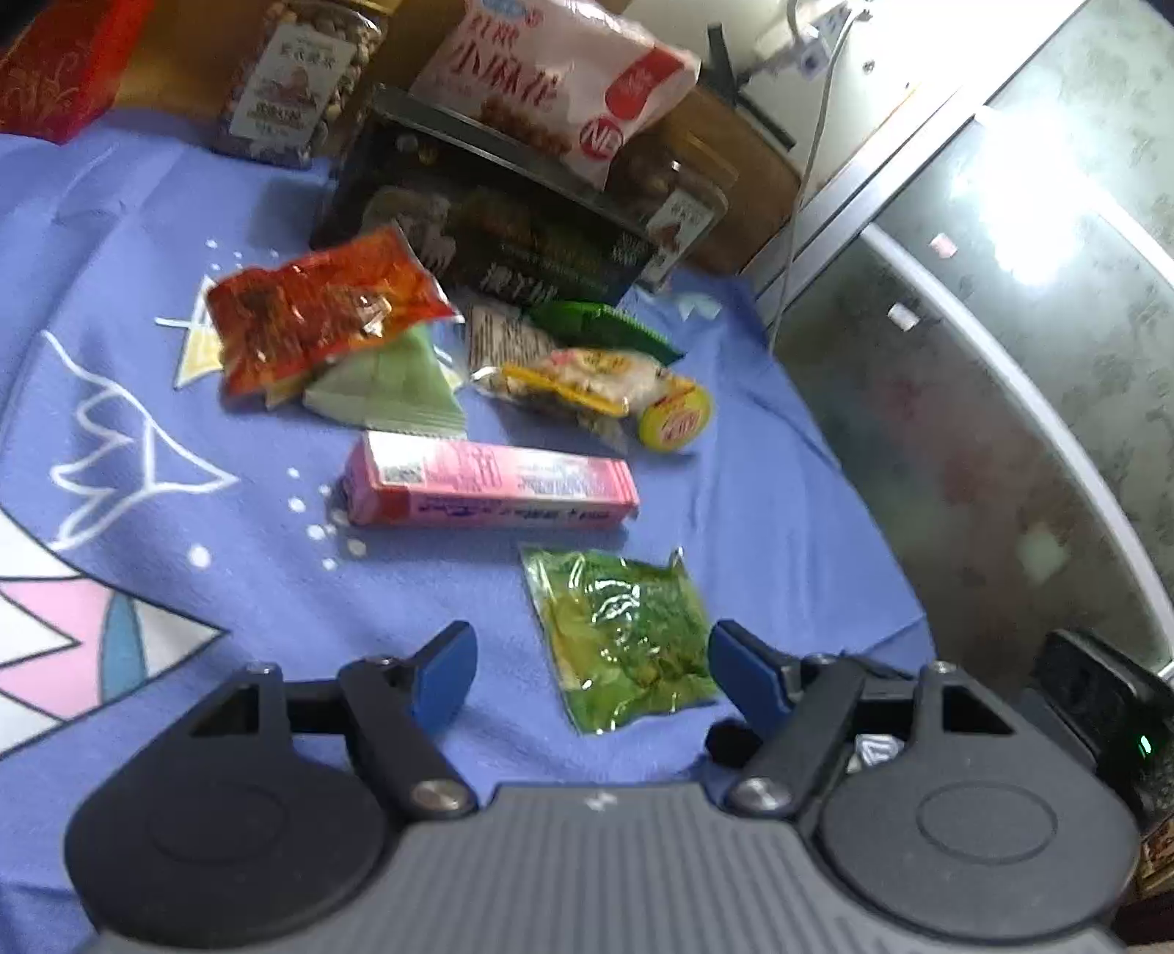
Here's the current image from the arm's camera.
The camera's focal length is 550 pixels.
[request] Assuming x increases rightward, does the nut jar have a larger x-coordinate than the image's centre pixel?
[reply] no
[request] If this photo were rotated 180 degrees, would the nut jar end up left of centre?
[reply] no
